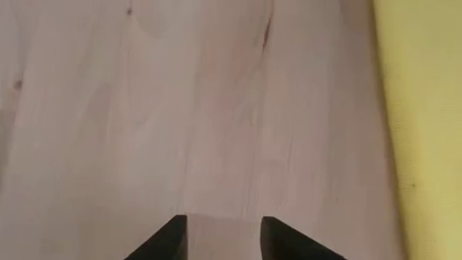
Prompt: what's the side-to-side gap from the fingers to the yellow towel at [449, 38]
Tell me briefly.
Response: Roughly 17.4 centimetres to the right for the yellow towel.

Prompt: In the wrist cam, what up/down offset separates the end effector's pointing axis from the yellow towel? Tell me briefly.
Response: Estimate: 7.0 centimetres up.

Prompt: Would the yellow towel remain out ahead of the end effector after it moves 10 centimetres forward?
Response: Yes

